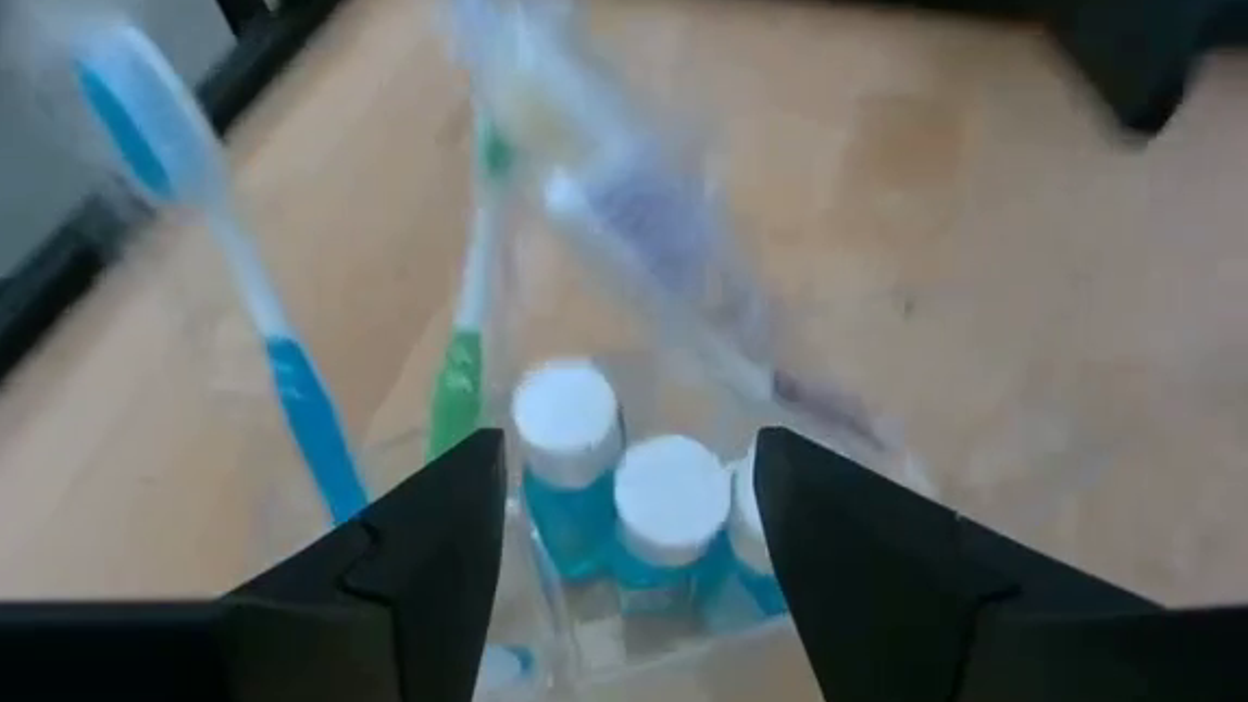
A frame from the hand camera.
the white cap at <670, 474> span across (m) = 0.023
